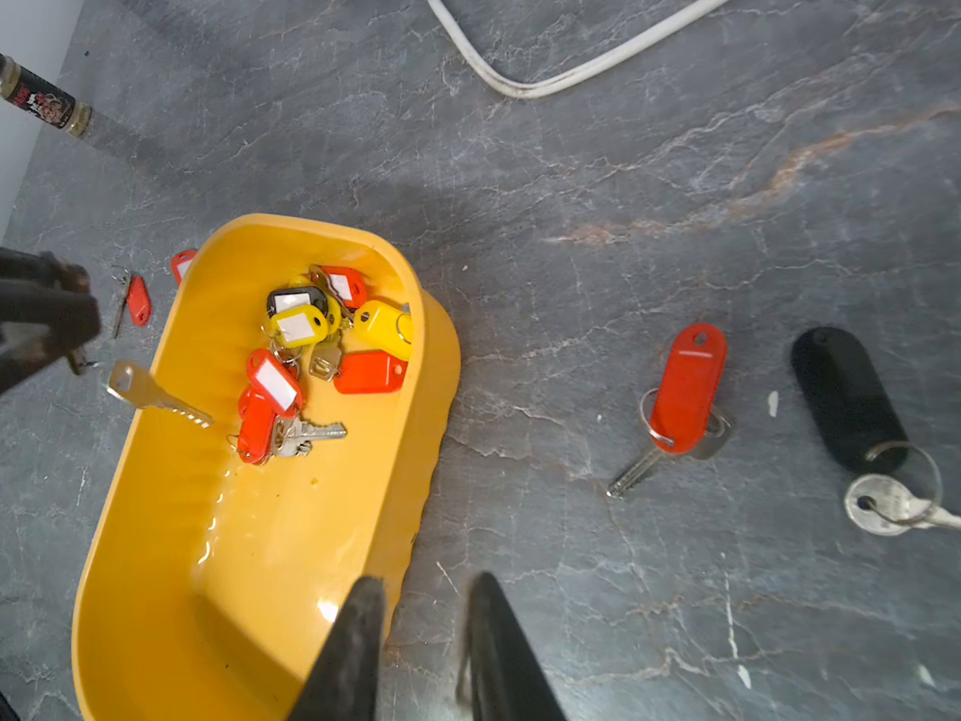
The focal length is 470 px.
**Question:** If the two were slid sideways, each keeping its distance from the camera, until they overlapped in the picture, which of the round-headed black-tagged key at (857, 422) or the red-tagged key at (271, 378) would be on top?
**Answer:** the round-headed black-tagged key

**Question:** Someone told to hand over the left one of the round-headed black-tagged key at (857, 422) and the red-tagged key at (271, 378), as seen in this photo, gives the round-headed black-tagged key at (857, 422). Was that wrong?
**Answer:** yes

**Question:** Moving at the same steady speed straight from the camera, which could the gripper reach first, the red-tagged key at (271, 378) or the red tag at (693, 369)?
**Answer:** the red tag

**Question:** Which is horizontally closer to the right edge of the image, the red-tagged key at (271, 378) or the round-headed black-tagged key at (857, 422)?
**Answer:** the round-headed black-tagged key

